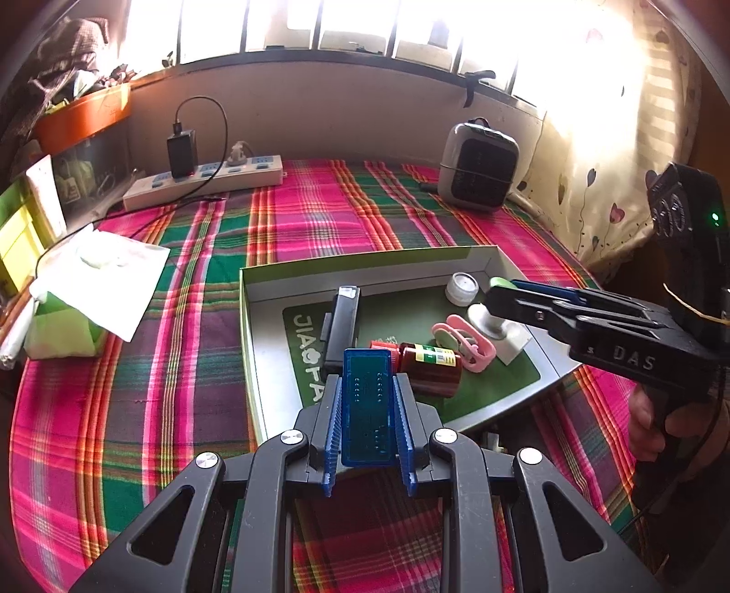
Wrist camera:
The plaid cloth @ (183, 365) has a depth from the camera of 6.5 in.
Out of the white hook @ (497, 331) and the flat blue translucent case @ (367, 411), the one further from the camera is the white hook.
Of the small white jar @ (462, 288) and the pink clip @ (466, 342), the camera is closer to the pink clip.
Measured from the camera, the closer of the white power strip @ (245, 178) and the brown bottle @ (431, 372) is the brown bottle.
